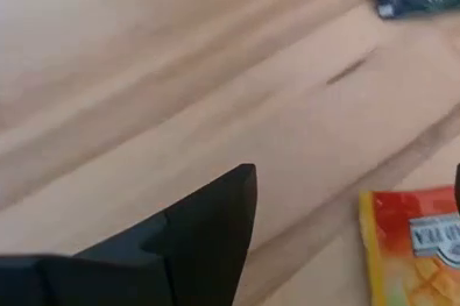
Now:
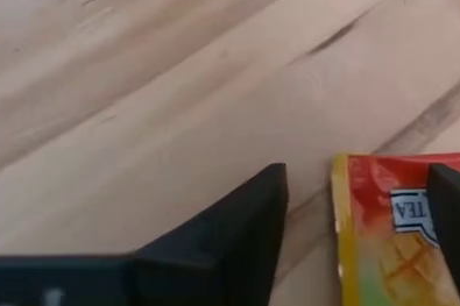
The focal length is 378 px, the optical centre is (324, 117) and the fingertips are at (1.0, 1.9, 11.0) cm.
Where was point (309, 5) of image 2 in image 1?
[327, 43]
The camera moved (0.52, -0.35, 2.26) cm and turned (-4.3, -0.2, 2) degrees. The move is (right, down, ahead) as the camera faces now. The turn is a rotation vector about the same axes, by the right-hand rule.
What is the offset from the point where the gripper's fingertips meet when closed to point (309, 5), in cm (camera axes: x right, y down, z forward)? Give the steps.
Match in image 1: (327, 43)
Lens distortion: small
Corrected for the turn = (327, 43) rotated by (4.3, 0.2, -2) degrees = (325, 13)
Shift in x = 325 - 309 = 16 px
Pixels from centre = 325 - 324 = 1 px
Depth = (focal length * move right - pixels from centre * move ahead) / shift = (378 * 0.52 - 1 * 2.26) / 16 = (196.56 - 2.26) / 16 = 194.3 / 16 = 12.1 cm
Right of the camera = (x - centre x) * depth / focal length = (309 - 324) * 12.1 / 378 = -0.5 cm
Down from the camera = (y - centre y) * depth / focal length = (5 - 117) * 12.1 / 378 = -3.6 cm
Offset = (right, down, depth) - fingertips = (-0.5, -3.6, 12.1) - (1.0, 1.9, 11.0) = (-1.5, -5.5, 1.1) cm
Between the fingers? no
